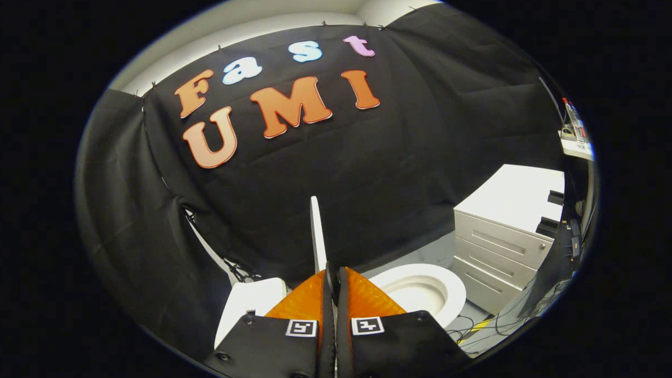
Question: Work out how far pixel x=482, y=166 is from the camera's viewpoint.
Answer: 38.2 inches

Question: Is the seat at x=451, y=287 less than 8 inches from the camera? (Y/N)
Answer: N

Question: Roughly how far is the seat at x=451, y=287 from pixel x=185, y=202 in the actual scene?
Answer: 53.5 inches

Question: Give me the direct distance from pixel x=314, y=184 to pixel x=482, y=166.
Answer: 46.2 inches

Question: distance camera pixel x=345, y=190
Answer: 40.6 inches

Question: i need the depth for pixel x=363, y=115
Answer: 37.4 inches

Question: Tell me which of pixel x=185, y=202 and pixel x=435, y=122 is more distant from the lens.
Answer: Pixel x=435, y=122

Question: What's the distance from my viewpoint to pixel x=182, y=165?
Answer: 31.3 inches

